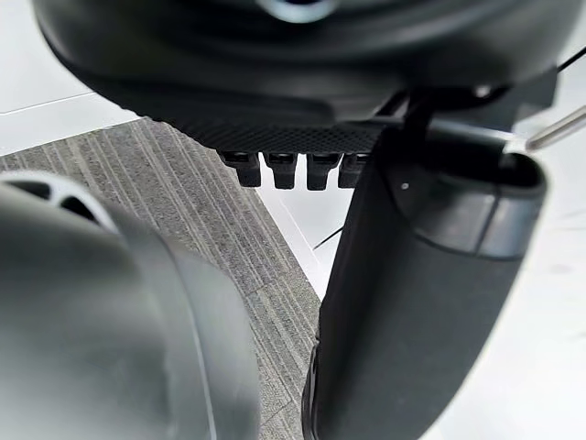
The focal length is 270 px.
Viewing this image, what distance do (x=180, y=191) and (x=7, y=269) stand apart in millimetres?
572

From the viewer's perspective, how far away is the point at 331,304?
0.208ft

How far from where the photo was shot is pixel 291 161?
0.116 meters

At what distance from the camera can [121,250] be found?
6.7 cm

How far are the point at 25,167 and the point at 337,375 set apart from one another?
0.707 metres

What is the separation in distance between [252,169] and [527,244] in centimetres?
10.2

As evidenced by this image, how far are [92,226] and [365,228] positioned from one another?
66 mm

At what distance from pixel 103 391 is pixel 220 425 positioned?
0.051 metres

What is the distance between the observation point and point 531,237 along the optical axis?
4.5 centimetres

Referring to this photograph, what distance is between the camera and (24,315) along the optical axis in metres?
0.058

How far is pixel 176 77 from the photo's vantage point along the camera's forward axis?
4.8cm

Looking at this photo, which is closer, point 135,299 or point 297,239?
point 135,299

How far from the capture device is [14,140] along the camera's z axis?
18.46 inches

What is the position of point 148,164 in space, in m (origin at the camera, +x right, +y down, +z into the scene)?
(-0.334, -0.144, 0.583)

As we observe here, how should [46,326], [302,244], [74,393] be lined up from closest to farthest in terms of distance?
[74,393] < [46,326] < [302,244]

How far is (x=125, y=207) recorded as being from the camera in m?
0.543

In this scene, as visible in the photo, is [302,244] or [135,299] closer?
[135,299]

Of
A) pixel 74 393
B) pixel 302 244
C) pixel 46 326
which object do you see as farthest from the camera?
pixel 302 244

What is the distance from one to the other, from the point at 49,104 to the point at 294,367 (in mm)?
639

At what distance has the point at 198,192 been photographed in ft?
1.967

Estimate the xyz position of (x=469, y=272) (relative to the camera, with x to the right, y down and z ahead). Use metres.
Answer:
(0.027, 0.007, 0.045)

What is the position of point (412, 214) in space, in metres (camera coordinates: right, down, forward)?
(0.017, -0.003, 0.044)

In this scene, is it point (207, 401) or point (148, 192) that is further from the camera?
point (148, 192)
